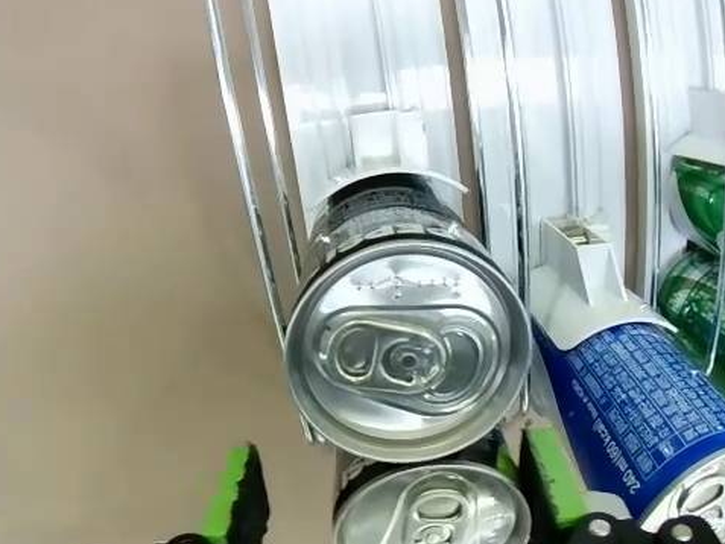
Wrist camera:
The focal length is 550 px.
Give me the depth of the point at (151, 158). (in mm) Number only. 219
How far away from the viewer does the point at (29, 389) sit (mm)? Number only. 256
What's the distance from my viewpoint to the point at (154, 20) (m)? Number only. 0.199
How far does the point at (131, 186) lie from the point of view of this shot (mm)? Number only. 223
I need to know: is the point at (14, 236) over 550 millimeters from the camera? No.
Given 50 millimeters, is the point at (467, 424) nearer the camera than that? No.
